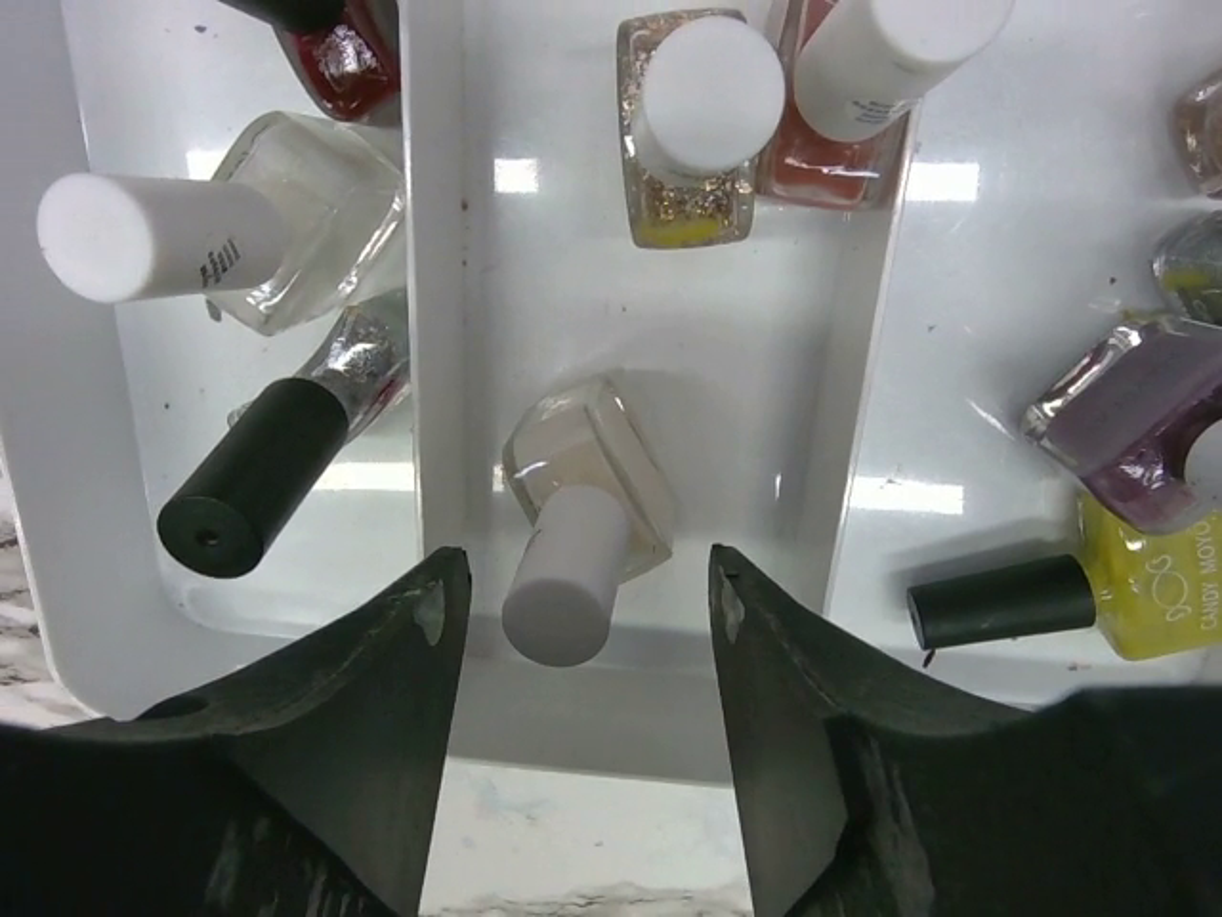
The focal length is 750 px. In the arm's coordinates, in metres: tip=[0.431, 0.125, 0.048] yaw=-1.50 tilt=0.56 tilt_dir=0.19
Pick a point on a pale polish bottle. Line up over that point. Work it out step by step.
Pale polish bottle: pixel (583, 476)
Where the gripper would land: (585, 561)
Gap right in the picture ≈ -0.001 m
Gap up in the picture ≈ 0.017 m
Picture right, in the arm's axes = (cos(yaw), sin(yaw)) = (cos(-1.50), sin(-1.50)) = (0.071, -0.997)
Picture up, in the arm's axes = (-sin(yaw), cos(yaw)) = (0.997, 0.071)
Move = gap right * picture right + gap up * picture up = -0.001 * (0.071, -0.997) + 0.017 * (0.997, 0.071) = (0.017, 0.002) m
Target = tip + move = (0.431, 0.125) + (0.017, 0.002) = (0.448, 0.127) m
Distance to move = sqrt(0.017^2 + 0.002^2) = 0.017 m
Already lined up (within 0.02 m)? 0.017 < 0.02, so yes
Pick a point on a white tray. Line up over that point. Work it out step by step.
White tray: pixel (833, 440)
Where the gripper would land: (585, 561)
Gap right in the picture ≈ 0.049 m
Gap up in the picture ≈ 0.022 m
Picture right, in the arm's axes = (cos(yaw), sin(yaw)) = (cos(-1.50), sin(-1.50)) = (0.071, -0.997)
Picture up, in the arm's axes = (-sin(yaw), cos(yaw)) = (0.997, 0.071)
Move = gap right * picture right + gap up * picture up = 0.049 * (0.071, -0.997) + 0.022 * (0.997, 0.071) = (0.025, -0.047) m
Target = tip + move = (0.431, 0.125) + (0.025, -0.047) = (0.456, 0.078) m
Distance to move = sqrt(0.025^2 + (-0.047)^2) = 0.053 m
Already lined up (within 0.02 m)? 0.053 >= 0.02, so no
